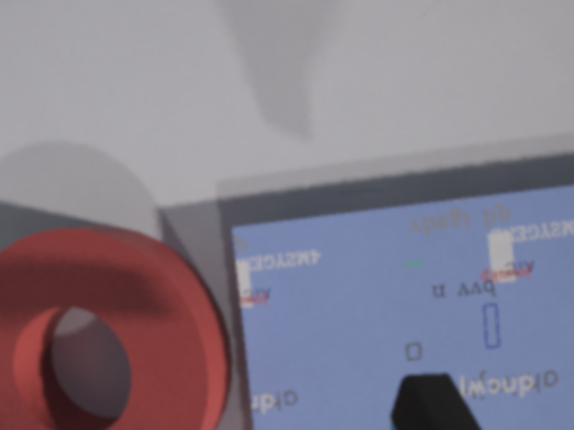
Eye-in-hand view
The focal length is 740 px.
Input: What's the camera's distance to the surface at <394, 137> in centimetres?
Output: 16.7cm
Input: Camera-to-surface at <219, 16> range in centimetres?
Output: 17.5cm
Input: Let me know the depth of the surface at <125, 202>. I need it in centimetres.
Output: 18.1cm
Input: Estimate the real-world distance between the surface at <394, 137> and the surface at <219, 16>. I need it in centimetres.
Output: 5.1cm
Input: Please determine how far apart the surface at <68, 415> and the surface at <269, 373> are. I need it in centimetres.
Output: 5.5cm
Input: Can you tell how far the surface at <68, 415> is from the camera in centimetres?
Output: 17.7cm
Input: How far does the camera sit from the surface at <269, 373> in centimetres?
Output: 16.4cm
